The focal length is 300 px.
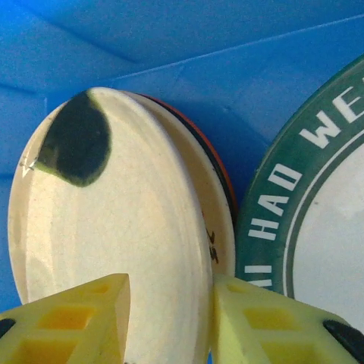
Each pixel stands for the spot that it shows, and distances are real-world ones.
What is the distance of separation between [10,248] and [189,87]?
0.146 m

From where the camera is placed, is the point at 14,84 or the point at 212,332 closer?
the point at 212,332

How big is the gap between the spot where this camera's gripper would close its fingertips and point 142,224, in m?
0.038

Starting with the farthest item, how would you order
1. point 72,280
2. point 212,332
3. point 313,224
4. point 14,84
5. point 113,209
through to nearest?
point 14,84, point 72,280, point 113,209, point 313,224, point 212,332

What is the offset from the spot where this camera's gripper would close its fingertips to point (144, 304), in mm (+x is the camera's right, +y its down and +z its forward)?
(-12, 19, 33)

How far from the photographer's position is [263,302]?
7.3 centimetres

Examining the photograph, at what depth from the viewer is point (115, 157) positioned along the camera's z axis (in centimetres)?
13.0

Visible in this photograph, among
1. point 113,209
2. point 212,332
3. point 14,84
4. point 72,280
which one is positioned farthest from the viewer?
point 14,84

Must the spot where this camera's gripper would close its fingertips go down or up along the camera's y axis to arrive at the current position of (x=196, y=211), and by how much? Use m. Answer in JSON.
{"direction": "up", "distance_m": 0.024}

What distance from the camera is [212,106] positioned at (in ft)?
0.512

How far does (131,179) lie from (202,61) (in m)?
0.074

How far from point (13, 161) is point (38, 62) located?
7.5cm

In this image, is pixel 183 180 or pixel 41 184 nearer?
pixel 183 180

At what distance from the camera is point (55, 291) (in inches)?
6.67

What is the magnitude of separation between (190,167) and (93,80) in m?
0.104

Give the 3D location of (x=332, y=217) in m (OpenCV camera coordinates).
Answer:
(0.056, 0.013, 0.114)

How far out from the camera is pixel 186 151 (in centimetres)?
11.8

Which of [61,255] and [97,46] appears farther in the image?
[61,255]

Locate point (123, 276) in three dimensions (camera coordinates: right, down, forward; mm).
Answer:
(-17, 27, 86)

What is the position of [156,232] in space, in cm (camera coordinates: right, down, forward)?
(-1.0, 2.1, 12.1)

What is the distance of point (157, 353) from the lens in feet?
0.384

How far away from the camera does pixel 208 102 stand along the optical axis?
0.515ft

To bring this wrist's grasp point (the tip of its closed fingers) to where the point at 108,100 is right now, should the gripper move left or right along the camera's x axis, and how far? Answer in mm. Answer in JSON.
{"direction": "left", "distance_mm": 28}

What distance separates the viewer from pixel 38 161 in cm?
16.7

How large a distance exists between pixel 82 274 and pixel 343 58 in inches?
6.31

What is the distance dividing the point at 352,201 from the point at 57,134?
14.0 centimetres

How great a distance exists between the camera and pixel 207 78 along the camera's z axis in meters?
0.155
